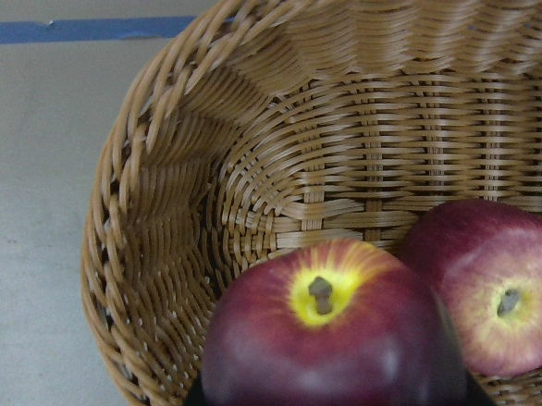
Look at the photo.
To face the blue tape grid head-on, the arm should shift in its camera frame up.
Laterally, the blue tape grid lies away from the gripper tips by 0.147 m to the left.
